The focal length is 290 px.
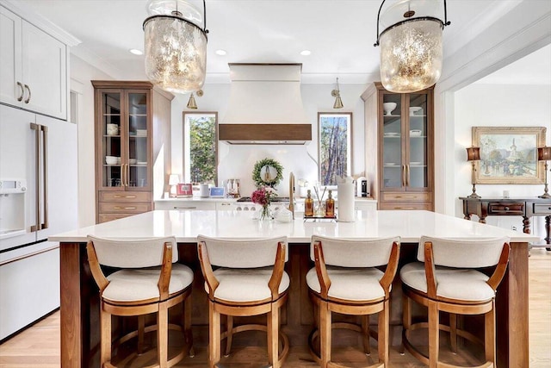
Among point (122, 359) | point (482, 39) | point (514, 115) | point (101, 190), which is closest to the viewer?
point (122, 359)

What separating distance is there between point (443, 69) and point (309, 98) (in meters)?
1.84

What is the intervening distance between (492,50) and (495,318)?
2.55 meters

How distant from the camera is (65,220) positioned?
8.80ft

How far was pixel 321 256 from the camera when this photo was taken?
1513 millimetres

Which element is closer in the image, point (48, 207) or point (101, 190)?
point (48, 207)

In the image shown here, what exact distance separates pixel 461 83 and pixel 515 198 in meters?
2.11

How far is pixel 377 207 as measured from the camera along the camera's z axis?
4.00m

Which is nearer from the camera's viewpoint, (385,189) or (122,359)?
(122,359)

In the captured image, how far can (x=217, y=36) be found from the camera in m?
3.25

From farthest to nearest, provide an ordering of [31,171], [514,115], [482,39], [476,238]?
[514,115] > [482,39] > [31,171] > [476,238]

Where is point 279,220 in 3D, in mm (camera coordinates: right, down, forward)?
(29, 269, 2141)

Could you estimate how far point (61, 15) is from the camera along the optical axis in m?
2.86

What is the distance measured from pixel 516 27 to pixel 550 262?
127 inches

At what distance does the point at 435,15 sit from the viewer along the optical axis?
5.41 feet

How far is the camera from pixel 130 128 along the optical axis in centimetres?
392

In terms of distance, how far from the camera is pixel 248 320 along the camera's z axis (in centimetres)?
205

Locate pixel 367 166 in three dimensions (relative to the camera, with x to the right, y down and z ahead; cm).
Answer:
(142, -27, 444)

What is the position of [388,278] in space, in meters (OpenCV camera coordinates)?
(0.60, 0.50, 1.53)

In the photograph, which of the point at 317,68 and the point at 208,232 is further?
the point at 317,68

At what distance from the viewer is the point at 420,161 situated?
4059 millimetres

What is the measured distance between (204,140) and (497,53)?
3.76 meters

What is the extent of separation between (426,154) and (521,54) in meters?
1.64
